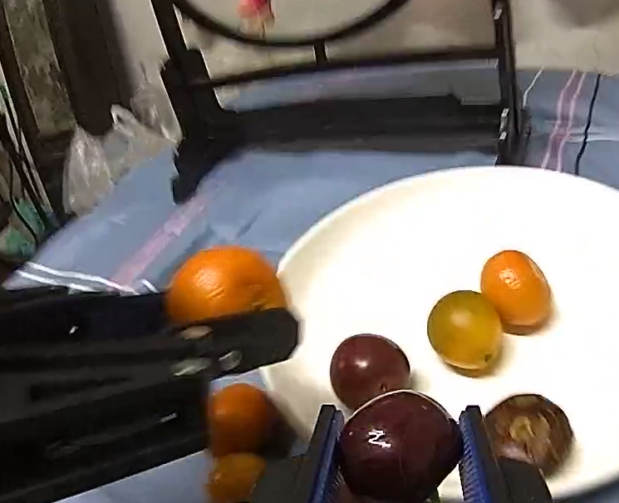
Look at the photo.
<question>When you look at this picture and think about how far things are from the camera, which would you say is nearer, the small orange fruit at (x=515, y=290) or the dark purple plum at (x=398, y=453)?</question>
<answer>dark purple plum</answer>
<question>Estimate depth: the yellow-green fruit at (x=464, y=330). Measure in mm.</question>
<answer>235</answer>
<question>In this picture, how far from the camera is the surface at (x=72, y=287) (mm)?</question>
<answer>452</answer>
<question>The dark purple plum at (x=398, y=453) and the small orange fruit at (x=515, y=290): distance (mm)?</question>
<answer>172</answer>
